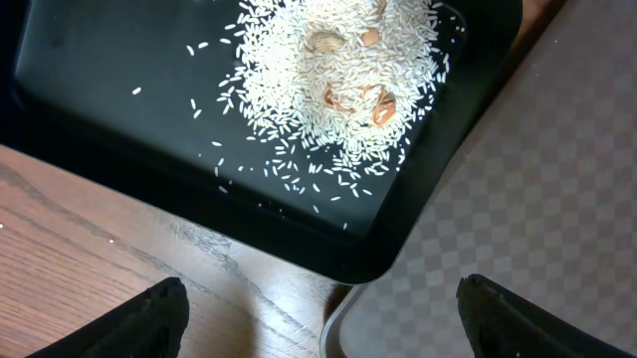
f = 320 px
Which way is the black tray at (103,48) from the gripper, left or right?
left

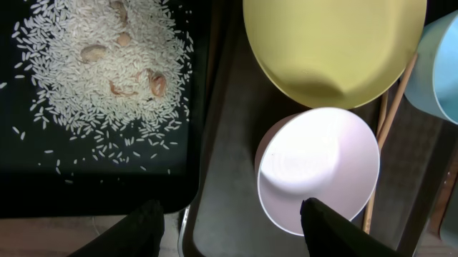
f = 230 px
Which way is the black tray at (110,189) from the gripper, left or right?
left

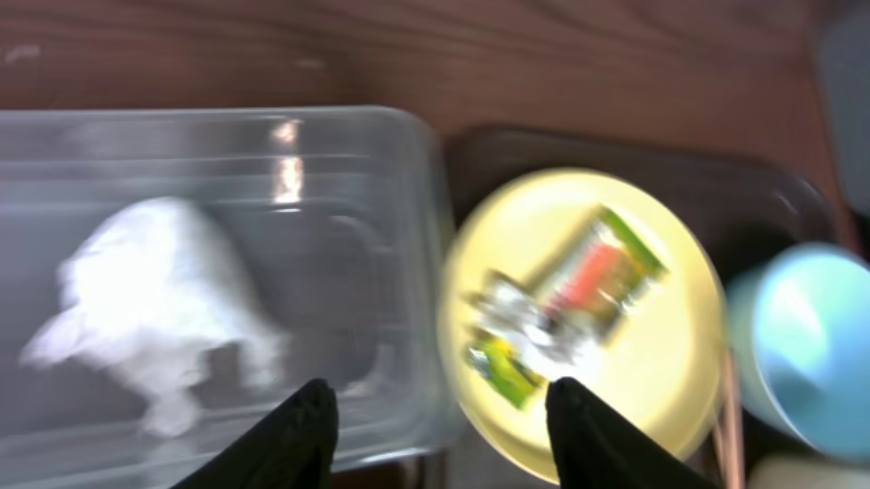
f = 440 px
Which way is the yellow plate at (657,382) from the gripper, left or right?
right

